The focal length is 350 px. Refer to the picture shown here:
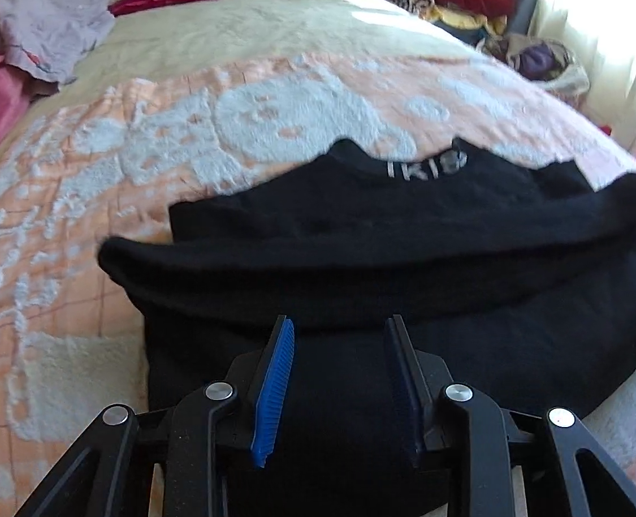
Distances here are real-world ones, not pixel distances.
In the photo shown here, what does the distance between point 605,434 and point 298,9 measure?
43.36 inches

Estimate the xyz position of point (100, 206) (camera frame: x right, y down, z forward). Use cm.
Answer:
(-18.8, -4.2, 25.6)

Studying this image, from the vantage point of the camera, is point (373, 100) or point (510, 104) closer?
point (373, 100)

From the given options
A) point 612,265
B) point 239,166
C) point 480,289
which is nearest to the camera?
point 480,289

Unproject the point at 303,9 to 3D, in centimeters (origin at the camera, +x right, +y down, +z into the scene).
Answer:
(-5.3, -71.9, 82.8)

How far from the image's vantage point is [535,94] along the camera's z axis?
52.7cm

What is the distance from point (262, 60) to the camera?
19.47 inches

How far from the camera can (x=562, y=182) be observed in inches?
11.13

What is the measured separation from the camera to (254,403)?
0.243 ft

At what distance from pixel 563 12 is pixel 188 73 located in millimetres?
1859

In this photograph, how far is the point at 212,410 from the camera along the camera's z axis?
0.068m

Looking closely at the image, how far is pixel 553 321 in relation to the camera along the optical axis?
171 millimetres

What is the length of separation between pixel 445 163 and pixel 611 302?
0.615 ft

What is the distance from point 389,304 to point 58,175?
1.129ft

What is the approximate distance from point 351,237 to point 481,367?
97 mm

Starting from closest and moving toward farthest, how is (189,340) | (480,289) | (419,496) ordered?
(419,496) < (189,340) < (480,289)

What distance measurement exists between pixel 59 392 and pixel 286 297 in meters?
0.153

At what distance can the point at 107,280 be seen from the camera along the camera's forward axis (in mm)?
206

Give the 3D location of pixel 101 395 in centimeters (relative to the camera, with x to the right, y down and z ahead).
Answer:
(-12.3, 7.8, 15.9)

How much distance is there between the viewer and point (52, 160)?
0.290 meters

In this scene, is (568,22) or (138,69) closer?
(138,69)

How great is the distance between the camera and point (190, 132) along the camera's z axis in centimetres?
33.5

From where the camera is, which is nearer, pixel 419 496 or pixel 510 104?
pixel 419 496
